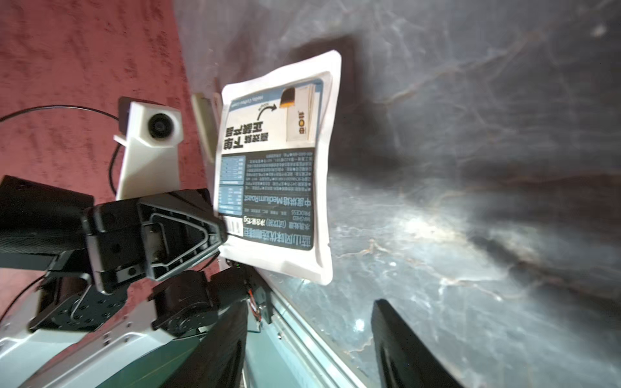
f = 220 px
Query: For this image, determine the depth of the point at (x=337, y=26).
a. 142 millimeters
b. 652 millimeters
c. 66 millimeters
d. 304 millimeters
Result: a
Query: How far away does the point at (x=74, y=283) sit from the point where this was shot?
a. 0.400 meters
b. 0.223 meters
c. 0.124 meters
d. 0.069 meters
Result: b
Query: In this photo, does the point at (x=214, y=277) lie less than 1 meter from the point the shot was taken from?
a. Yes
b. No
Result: a
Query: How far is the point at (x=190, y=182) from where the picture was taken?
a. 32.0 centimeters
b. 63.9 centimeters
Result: b
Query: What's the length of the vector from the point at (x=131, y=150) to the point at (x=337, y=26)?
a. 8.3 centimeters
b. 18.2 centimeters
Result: b
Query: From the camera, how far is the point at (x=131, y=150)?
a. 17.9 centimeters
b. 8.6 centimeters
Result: a
